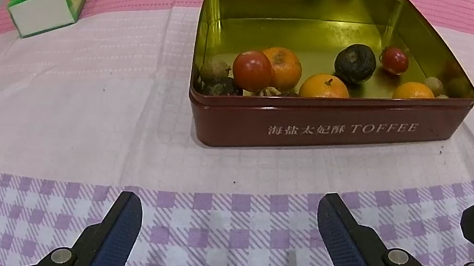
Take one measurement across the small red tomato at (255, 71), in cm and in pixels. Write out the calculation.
Actual size ≈ 2.9 cm
Edges: (232, 71), (272, 71)
Size in pixels = 272 - 232 = 40 px
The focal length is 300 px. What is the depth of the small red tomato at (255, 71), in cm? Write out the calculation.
Depth = focal length · actual size / size in pixels = 300 · 2.9 / 40 = 21.8 cm
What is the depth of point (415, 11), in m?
0.26
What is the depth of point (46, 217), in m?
0.18
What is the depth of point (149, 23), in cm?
33.3
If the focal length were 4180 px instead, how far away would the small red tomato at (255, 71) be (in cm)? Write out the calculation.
Depth = focal length · actual size / size in pixels = 4180 · 2.9 / 40 = 303.1 cm
